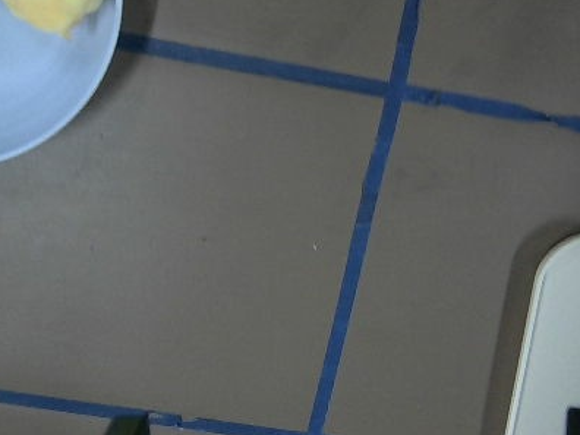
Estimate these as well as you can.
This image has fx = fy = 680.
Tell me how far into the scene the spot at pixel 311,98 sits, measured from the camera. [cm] 38.7
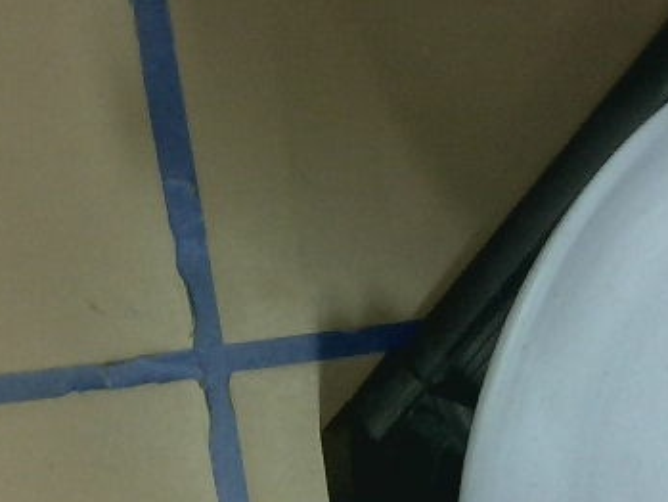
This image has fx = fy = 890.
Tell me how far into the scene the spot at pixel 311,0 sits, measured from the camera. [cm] 24.3
